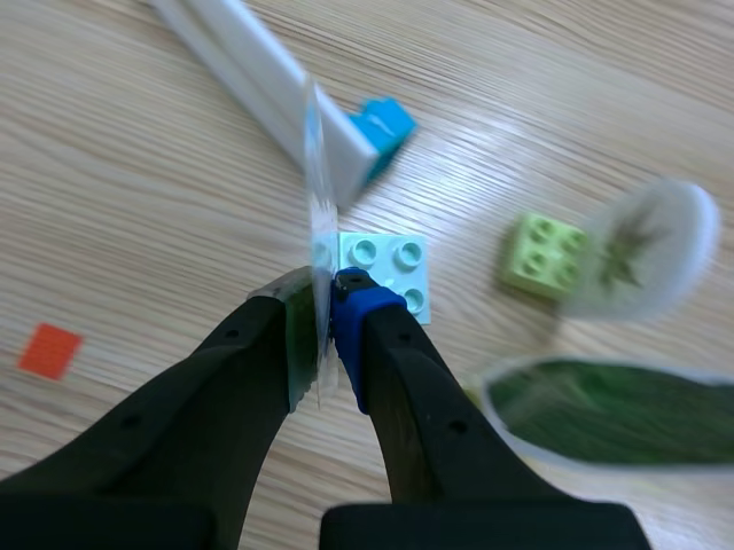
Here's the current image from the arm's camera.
Question: Checking: how far is the spot at pixel column 207, row 77 from the spot at pixel column 232, row 274? [inches] Round it. Don't use digits.
Answer: four inches

Question: Checking: how far is the spot at pixel column 57, row 430 from the spot at pixel column 611, row 489? [inches] Round it. Don't use digits.
Answer: ten inches

Question: Checking: how far is the spot at pixel column 96, row 203 from the spot at pixel column 654, row 196? [inches] Round it. Don't use digits.
Answer: nine inches

Question: Which one is more distant from the lens: the spot at pixel column 611, row 489 or the spot at pixel column 57, row 430?
Answer: the spot at pixel column 611, row 489

